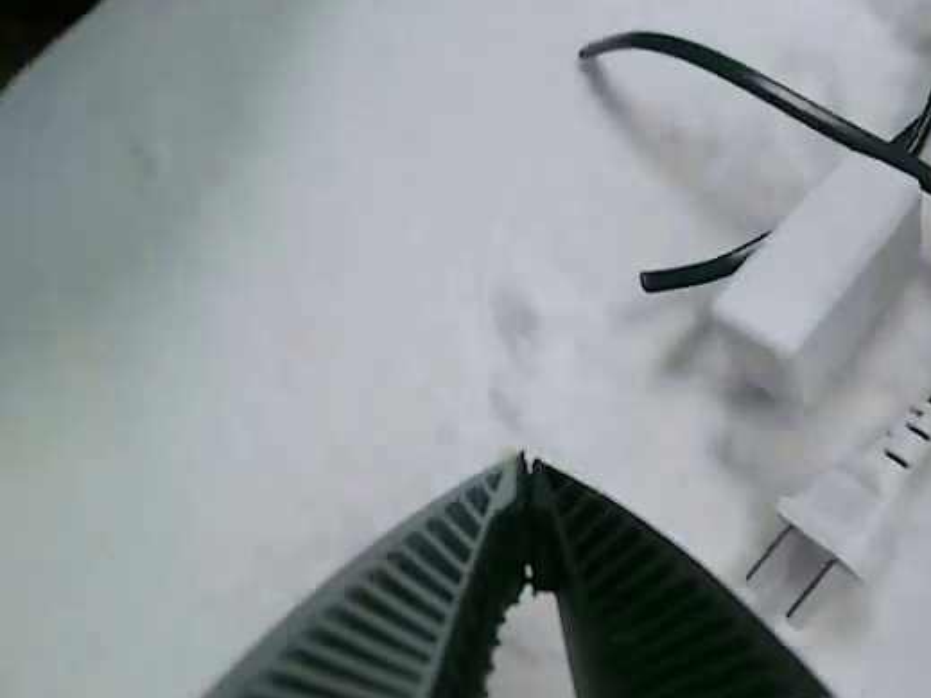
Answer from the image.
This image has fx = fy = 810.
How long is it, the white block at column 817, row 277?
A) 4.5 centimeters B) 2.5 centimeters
A
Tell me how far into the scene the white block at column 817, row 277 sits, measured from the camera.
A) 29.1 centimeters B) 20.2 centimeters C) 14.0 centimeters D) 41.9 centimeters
C
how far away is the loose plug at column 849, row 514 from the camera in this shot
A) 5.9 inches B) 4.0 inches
A
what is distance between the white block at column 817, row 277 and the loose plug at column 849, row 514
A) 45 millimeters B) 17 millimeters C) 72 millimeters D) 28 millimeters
A
